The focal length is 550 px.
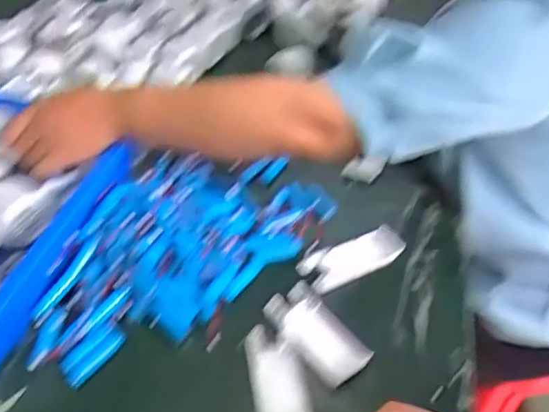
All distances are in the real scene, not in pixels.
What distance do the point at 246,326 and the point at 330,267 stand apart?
114 millimetres

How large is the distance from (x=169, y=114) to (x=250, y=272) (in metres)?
0.18

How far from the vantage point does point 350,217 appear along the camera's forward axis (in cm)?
73.0

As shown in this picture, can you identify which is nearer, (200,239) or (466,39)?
(466,39)

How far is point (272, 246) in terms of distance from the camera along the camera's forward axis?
0.59 metres

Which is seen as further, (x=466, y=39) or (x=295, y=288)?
(x=295, y=288)

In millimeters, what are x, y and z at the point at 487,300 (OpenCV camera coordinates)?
(278, 124, 718)

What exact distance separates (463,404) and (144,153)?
0.41m

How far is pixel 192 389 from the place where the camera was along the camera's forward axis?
0.50m

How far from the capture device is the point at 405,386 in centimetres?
47.3

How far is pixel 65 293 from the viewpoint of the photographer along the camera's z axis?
0.53 metres

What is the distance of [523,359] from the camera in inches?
29.14

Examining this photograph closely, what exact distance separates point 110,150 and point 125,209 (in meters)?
0.07

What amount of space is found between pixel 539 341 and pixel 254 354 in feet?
1.40

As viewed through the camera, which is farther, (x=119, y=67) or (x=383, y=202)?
(x=119, y=67)

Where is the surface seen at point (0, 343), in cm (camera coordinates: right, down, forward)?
(-24.0, 12.0, 47.7)

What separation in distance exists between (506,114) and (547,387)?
24.15 inches

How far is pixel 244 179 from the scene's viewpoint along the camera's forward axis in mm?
649

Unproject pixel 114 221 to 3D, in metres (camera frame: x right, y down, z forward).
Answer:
(-0.165, 0.016, 0.566)

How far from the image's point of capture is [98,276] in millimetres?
540

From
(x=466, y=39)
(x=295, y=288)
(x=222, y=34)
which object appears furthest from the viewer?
(x=222, y=34)

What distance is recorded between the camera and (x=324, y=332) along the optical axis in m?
0.51

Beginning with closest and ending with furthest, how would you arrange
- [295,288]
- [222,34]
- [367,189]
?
[295,288] < [367,189] < [222,34]
